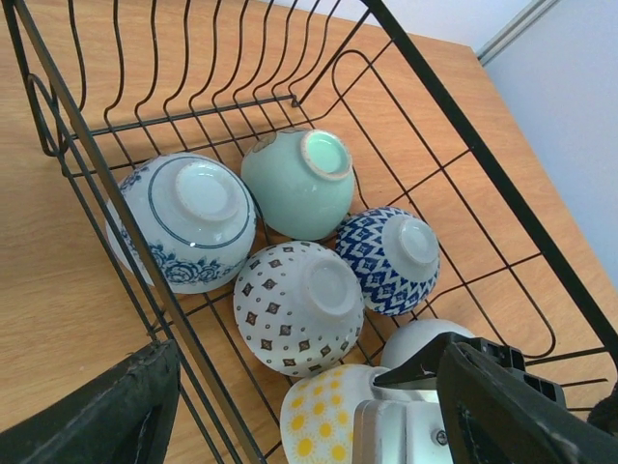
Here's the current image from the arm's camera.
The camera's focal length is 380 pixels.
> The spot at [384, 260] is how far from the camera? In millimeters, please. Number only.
343
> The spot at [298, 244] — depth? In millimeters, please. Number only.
308
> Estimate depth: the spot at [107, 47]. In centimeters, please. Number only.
37.0
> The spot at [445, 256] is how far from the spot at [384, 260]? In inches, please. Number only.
7.3
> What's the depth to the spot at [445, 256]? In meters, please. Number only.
0.493
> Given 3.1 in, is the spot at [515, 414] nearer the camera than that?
yes
